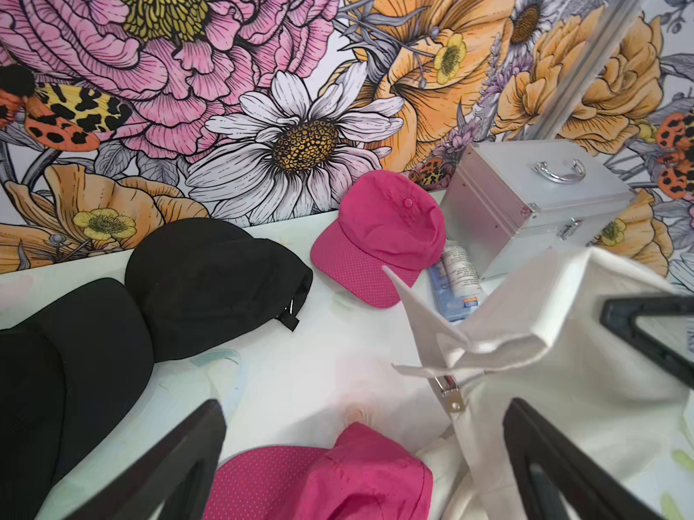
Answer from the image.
how much up/down does the arm need to go, in the gripper's own frame, to face the hot pink cap near [321, 481] straight on down by 20.1cm
I'm aiming for the hot pink cap near [321, 481]: left or right from here? left
to reach the silver metal case near [536, 197] do the jaws go right? yep
